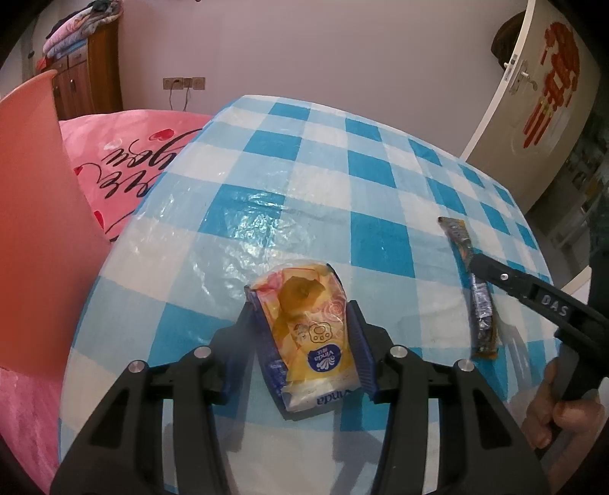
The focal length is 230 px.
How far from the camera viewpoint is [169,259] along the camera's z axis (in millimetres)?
139

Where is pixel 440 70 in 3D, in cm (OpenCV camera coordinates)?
(76.6, -97.9, 82.2)

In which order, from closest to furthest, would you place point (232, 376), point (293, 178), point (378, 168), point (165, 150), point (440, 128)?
point (232, 376) < point (293, 178) < point (378, 168) < point (165, 150) < point (440, 128)

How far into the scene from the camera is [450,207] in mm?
244

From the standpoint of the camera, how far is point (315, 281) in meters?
0.131

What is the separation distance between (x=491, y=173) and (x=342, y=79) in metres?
0.961

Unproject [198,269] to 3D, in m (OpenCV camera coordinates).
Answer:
(-0.066, 0.014, 0.140)

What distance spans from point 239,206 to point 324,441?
17.1 cm

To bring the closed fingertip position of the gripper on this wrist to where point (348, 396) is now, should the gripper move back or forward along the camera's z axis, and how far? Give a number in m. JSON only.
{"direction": "back", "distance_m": 0.018}

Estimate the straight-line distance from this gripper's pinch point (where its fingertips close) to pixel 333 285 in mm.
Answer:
23

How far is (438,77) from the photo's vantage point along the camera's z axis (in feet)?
2.835

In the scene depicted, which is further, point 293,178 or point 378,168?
point 378,168

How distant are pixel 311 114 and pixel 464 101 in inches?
51.11

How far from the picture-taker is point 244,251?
15.5cm

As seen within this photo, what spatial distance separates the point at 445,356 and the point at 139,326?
0.207 metres

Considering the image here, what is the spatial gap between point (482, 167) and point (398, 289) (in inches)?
46.74

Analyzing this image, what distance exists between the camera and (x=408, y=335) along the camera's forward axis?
0.141 m

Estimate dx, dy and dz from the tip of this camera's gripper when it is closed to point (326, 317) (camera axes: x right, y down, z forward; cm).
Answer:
(1.3, 0.1, -1.3)

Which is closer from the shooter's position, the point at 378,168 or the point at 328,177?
the point at 328,177

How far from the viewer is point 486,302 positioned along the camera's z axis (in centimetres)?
14.5

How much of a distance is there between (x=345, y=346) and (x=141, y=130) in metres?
0.597

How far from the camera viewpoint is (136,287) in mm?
122

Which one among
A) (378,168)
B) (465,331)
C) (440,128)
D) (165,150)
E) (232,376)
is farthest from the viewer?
(440,128)

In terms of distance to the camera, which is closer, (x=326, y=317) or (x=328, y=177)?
(x=326, y=317)

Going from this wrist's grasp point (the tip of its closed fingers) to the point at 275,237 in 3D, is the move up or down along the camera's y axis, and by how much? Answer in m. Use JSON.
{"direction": "up", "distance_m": 0.043}

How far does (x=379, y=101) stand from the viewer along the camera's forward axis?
108.8cm

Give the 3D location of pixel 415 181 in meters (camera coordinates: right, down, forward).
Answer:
(0.141, -0.084, 0.258)
